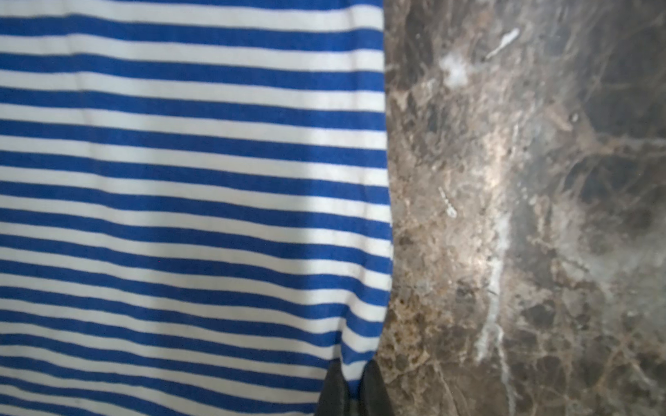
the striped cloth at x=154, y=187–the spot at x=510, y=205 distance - 11 cm
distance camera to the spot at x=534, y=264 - 8 cm
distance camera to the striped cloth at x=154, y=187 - 9 cm
